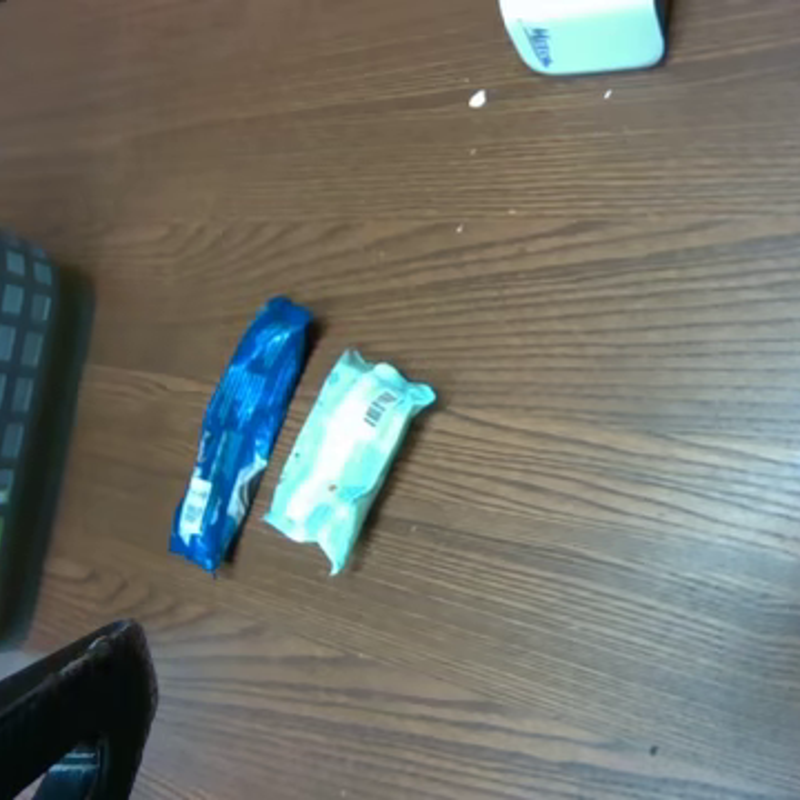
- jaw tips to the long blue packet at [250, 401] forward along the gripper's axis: 37.1 cm
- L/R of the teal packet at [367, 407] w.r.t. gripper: left
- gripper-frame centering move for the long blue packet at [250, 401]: left: 17.1 cm, then down: 13.5 cm
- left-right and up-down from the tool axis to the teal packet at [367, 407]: left: 8.1 cm, then down: 11.8 cm
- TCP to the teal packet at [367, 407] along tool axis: 32.5 cm
